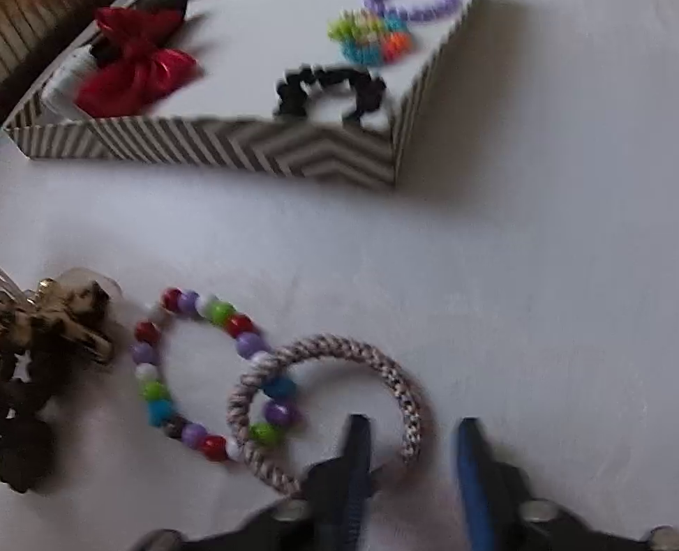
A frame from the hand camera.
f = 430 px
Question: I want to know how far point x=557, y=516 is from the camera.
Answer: Looking through the camera, point x=557, y=516 is about 6.6 cm away.

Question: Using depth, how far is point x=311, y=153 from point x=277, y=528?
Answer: The real-world distance between point x=311, y=153 and point x=277, y=528 is approximately 13.9 cm.

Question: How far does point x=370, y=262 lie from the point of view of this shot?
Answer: The range from the camera to point x=370, y=262 is 16.2 cm.

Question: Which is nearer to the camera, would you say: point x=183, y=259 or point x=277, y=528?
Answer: Of point x=277, y=528 and point x=183, y=259, the one nearer the lens is point x=277, y=528.

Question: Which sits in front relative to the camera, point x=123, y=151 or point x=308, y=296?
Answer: Point x=123, y=151 and point x=308, y=296 differ in depth, and the closer of them is point x=308, y=296.

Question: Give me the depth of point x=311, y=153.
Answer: Relative to the camera, point x=311, y=153 sits at a depth of 17.1 cm.

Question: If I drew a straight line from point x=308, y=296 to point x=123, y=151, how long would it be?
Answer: Straight-line distance, point x=308, y=296 to point x=123, y=151: 15.6 cm.

